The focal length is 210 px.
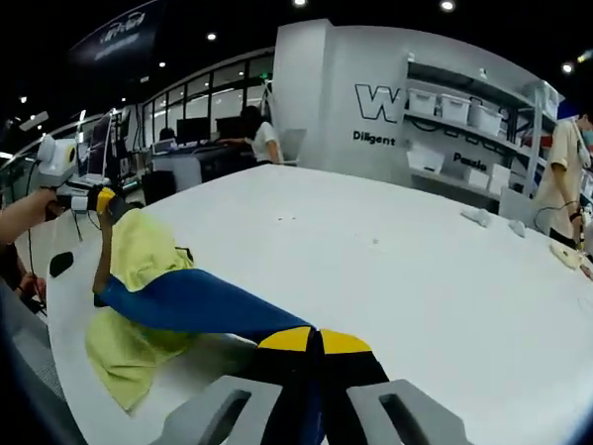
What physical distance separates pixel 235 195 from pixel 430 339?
2.099 ft

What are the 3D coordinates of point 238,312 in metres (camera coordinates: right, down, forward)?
(-0.041, 0.061, 0.130)

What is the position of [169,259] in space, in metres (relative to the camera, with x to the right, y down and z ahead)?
(-0.157, 0.043, 0.221)

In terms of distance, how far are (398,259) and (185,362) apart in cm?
38.7

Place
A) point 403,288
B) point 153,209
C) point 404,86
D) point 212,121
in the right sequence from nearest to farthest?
point 403,288, point 153,209, point 404,86, point 212,121

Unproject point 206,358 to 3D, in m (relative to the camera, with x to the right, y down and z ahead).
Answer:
(-0.103, 0.148, 0.180)

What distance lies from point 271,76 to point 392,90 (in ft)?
6.67

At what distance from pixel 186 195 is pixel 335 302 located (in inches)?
25.27

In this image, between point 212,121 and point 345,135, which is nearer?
point 345,135

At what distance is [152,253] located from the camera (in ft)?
0.69

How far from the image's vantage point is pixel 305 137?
202.0 centimetres

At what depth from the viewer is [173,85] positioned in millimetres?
3743

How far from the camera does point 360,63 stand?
1.96 m

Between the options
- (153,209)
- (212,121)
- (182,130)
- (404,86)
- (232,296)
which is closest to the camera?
(232,296)

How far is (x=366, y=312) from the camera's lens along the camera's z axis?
0.827 feet

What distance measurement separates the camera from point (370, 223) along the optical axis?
50.3 cm

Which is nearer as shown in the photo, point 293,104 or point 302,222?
point 302,222

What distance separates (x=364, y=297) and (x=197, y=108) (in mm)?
4997

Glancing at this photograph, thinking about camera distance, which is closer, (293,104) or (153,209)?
(153,209)

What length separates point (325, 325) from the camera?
0.24 meters

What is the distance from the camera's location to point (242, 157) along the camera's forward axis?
2.26 metres

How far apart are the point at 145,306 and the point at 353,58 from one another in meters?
2.93

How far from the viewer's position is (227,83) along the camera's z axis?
328.3 centimetres
